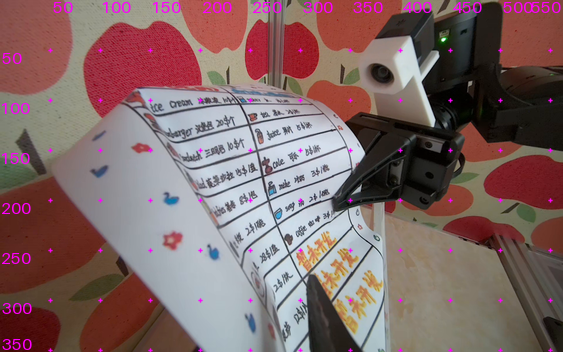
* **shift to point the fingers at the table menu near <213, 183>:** 3.4 cm left, 3.7 cm up
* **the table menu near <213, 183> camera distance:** 10.3 cm
